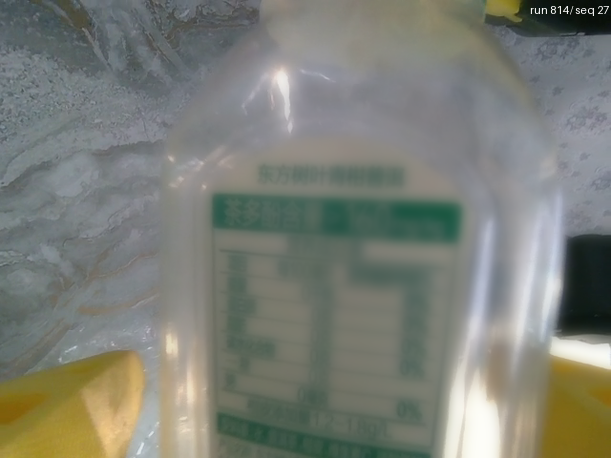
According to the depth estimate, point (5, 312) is 14.6 centimetres from the camera.
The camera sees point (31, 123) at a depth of 16.3 centimetres.
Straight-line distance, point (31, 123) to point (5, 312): 8.1 centimetres.
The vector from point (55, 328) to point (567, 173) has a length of 67.9 centimetres.
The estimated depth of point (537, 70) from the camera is 50.9 centimetres.
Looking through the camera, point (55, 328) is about 15.6 centimetres away.
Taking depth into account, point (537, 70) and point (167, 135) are 52.2 centimetres apart.
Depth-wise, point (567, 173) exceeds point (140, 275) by 40.0 centimetres.
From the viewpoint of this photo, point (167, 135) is 20.5 centimetres away.
